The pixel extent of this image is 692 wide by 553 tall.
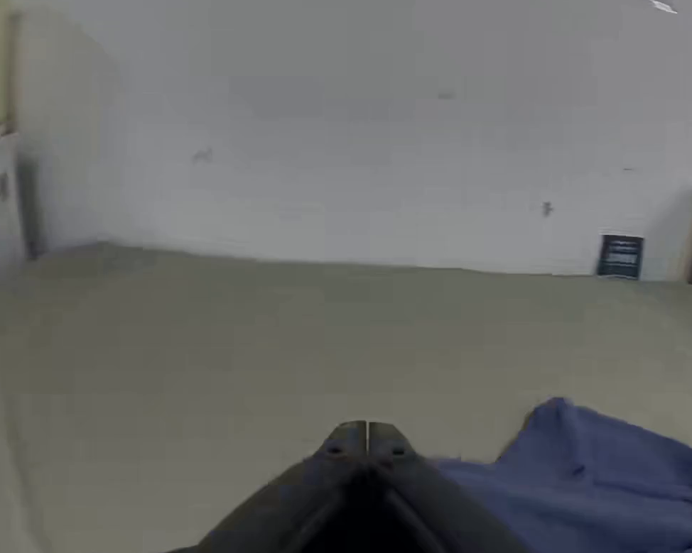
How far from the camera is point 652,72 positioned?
34.95 inches

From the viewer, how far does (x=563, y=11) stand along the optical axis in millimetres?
846

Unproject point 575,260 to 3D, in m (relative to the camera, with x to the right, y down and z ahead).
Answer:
(0.706, -0.045, 1.108)

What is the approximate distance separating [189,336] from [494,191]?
847mm

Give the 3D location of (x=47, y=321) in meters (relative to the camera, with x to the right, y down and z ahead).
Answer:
(-0.558, 0.090, 0.620)

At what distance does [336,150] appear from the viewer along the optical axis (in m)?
1.006

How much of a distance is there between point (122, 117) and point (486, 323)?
1.077m

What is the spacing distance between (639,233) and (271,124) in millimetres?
1175

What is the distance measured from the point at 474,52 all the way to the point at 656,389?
886 millimetres

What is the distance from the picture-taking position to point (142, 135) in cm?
99.1

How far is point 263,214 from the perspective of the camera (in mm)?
1068

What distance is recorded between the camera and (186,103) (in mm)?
961

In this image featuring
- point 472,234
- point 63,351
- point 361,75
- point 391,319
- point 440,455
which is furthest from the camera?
point 472,234

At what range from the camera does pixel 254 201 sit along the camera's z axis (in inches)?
41.62

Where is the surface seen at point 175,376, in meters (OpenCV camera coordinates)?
(-0.241, 0.142, 0.529)

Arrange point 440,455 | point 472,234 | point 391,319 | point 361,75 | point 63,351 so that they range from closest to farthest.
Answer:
1. point 440,455
2. point 63,351
3. point 391,319
4. point 361,75
5. point 472,234

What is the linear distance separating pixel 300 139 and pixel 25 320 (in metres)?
0.767

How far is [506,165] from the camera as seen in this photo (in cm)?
101.4

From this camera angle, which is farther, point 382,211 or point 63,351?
point 382,211

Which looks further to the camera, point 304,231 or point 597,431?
point 304,231

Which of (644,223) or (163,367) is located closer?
(163,367)

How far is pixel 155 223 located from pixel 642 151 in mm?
1490

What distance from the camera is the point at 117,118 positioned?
3.188 ft
